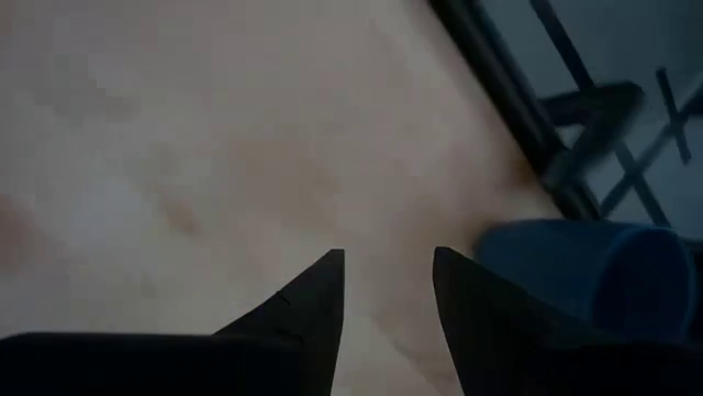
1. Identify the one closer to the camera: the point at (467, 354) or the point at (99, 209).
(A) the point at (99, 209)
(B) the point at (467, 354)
B
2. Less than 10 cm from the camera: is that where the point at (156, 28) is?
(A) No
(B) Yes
A
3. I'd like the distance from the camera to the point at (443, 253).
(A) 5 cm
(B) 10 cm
B
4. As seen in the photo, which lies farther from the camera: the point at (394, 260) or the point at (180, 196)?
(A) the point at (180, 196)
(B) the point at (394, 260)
B
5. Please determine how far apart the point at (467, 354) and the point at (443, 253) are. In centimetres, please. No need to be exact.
3 cm.
